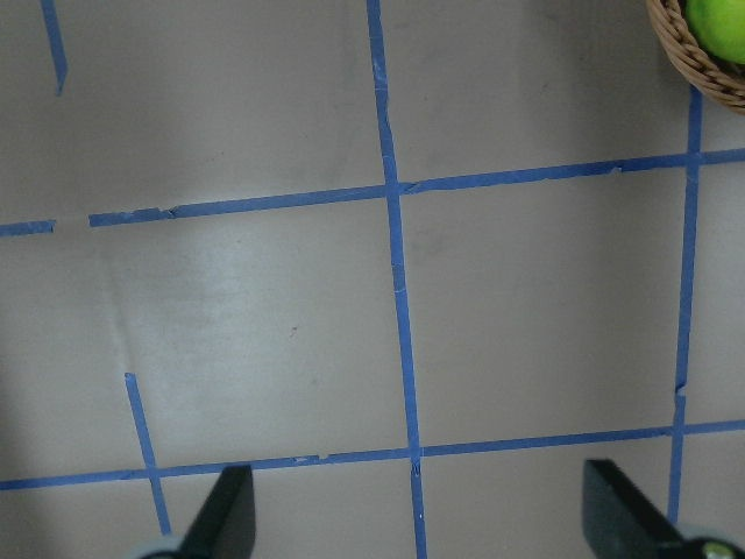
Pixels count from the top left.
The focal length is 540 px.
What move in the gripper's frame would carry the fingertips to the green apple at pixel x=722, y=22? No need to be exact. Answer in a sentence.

Move 0.20 m to the right, 0.20 m up and 0.20 m forward.

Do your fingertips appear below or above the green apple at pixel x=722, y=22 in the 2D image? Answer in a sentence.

The fingertips appear below the green apple at pixel x=722, y=22 in the 2D image.

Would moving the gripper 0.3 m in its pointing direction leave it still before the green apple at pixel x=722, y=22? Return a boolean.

false

